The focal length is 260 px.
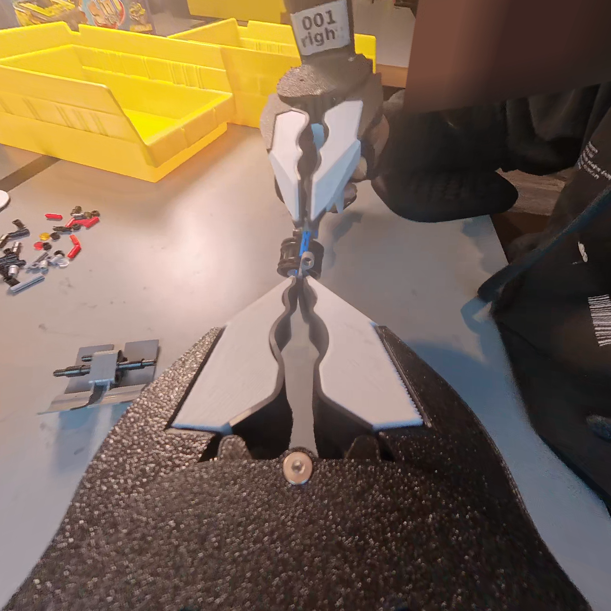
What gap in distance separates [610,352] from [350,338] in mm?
166

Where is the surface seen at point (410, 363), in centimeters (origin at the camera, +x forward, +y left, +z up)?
(8.2, -3.3, -1.9)

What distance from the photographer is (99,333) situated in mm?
204

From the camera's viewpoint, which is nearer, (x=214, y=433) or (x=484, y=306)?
(x=214, y=433)

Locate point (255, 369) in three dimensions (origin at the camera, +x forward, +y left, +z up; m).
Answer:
(0.079, 0.016, -0.020)

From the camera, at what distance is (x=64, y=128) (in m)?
0.30

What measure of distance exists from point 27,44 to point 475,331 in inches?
27.48

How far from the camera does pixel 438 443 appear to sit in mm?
60

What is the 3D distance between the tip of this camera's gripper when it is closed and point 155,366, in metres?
0.13

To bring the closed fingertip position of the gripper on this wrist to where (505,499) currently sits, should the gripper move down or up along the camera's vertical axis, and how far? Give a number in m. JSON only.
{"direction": "down", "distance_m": 0.053}

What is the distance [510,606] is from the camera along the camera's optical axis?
37 millimetres

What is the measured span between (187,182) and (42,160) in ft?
0.68

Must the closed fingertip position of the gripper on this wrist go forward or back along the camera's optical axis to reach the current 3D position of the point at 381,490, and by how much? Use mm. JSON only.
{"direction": "back", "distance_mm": 104}

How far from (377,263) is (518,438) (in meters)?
0.18

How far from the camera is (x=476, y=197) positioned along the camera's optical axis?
31.4 cm

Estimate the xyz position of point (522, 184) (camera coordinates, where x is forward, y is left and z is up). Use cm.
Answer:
(35.5, -30.1, 16.7)

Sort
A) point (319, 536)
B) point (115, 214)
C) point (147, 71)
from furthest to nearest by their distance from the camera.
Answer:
1. point (147, 71)
2. point (115, 214)
3. point (319, 536)

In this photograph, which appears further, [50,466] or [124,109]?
[124,109]

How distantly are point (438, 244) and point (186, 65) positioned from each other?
44.9 cm

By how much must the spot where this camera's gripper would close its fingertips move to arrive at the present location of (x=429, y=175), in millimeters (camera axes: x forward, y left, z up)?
(174, -158, 151)

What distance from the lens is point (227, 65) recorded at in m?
0.38

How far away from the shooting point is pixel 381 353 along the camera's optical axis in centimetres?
8.6

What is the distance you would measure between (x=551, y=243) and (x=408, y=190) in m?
0.17

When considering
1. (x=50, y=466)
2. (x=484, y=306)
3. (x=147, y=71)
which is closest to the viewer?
(x=50, y=466)

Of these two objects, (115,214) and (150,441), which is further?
(115,214)

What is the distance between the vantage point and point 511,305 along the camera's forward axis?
8.65 inches

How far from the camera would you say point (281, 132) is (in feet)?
0.60
